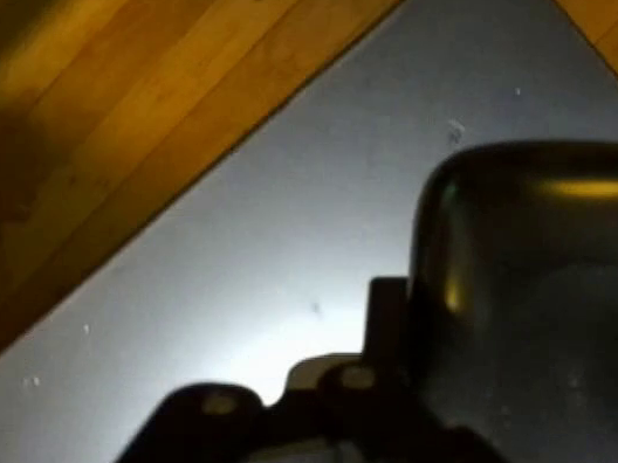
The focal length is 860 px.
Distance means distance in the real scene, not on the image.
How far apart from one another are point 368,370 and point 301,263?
170 mm

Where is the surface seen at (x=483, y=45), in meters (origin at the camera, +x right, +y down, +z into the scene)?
(0.057, -0.061, 0.274)

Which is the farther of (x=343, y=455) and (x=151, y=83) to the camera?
(x=151, y=83)

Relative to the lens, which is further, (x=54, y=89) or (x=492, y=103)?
(x=54, y=89)

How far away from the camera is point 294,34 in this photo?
947mm

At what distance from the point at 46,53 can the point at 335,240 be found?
78.5cm

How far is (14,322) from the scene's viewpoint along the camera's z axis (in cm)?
105.4

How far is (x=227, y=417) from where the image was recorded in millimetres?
116

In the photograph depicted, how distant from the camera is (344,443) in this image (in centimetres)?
10.8

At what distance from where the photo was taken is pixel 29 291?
3.429ft

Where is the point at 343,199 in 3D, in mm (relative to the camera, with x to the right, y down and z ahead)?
(12, -11, 290)

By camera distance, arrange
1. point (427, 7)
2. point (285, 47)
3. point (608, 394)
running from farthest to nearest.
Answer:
point (285, 47)
point (427, 7)
point (608, 394)

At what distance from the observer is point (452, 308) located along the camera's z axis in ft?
0.467

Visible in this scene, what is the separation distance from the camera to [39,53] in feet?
3.255

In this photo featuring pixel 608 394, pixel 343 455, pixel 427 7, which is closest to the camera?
pixel 343 455

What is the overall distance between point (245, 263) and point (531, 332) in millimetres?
170

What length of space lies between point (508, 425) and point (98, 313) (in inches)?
7.85

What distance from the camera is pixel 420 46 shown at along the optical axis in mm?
277

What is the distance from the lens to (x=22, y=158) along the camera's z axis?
1.017 meters

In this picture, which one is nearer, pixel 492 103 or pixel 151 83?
pixel 492 103

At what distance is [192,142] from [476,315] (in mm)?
867

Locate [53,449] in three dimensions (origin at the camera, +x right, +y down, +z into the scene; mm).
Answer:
(-91, 78, 320)
